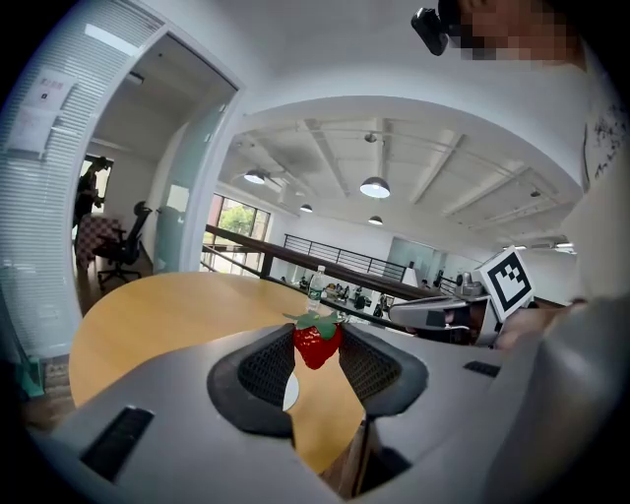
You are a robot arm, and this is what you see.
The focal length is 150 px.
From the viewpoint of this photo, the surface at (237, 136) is 10 ft away.
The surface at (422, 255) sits 18 ft from the camera.
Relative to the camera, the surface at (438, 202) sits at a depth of 15 ft.
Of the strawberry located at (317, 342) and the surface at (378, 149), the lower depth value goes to the strawberry located at (317, 342).
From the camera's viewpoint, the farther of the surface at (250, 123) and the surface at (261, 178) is the surface at (261, 178).
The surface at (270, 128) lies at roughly 9 ft from the camera.
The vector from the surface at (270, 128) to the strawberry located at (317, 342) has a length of 14 ft.
